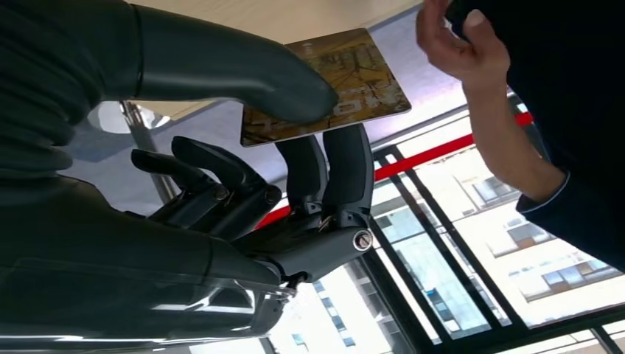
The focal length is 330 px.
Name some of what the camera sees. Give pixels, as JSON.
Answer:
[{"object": "brown patterned card", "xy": [333, 82]}]

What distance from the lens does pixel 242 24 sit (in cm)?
51.3
